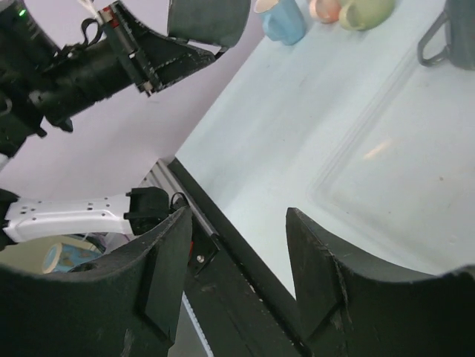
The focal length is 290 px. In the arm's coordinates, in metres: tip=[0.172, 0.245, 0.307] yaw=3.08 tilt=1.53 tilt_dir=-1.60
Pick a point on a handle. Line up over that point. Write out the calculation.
Handle: at (442, 18)
Spot straight below the gripper: (394, 311)
Offset right in the image ≈ 0.178 m
Offset up in the image ≈ 0.314 m
Image right, in the arm's axes = (cos(yaw), sin(yaw)) = (cos(3.08), sin(3.08)) = (-0.998, 0.062)
Image up, in the arm's axes = (-sin(yaw), cos(yaw)) = (-0.062, -0.998)
Move = offset right × image right + offset up × image up = 0.178 × (-0.998, 0.062) + 0.314 × (-0.062, -0.998) = (-0.197, -0.302) m
New position = tip + move = (0.172, 0.245) + (-0.197, -0.302) = (-0.025, -0.057) m
Distance to move = √((-0.197)² + (-0.302)²) = 0.361 m
Already lined up (within 0.02 m)? 0.361 ≥ 0.02, so no
